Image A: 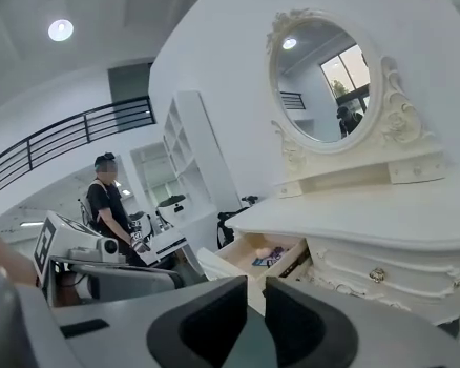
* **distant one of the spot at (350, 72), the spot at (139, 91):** The spot at (139, 91)
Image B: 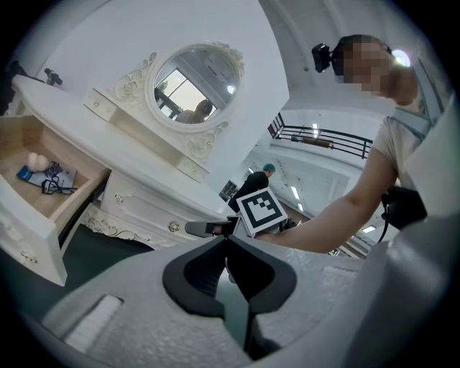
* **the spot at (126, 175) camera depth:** 18.7 cm
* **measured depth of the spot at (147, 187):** 22.1 cm
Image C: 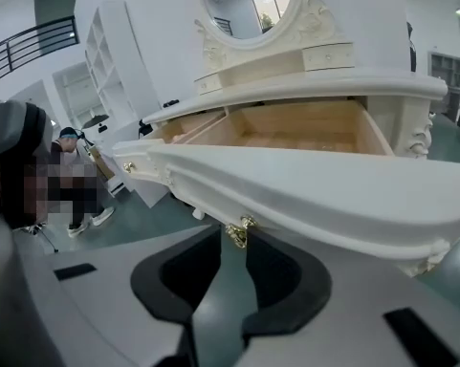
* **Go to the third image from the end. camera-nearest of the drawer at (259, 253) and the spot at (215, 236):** The drawer at (259, 253)
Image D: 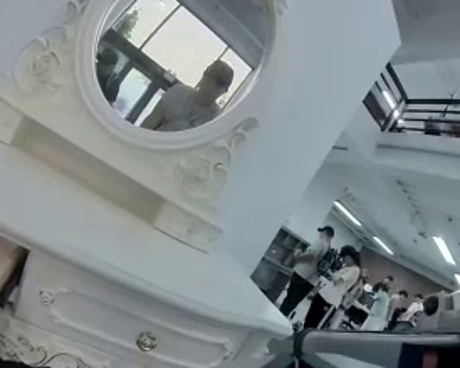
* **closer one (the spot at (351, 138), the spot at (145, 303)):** The spot at (145, 303)
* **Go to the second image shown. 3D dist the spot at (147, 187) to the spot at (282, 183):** 476.3 cm
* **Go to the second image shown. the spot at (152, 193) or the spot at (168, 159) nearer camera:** The spot at (152, 193)
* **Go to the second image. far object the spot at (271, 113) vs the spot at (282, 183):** The spot at (282, 183)
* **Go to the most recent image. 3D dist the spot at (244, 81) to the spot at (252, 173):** 30.0 cm
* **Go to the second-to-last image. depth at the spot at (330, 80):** 15.9 cm
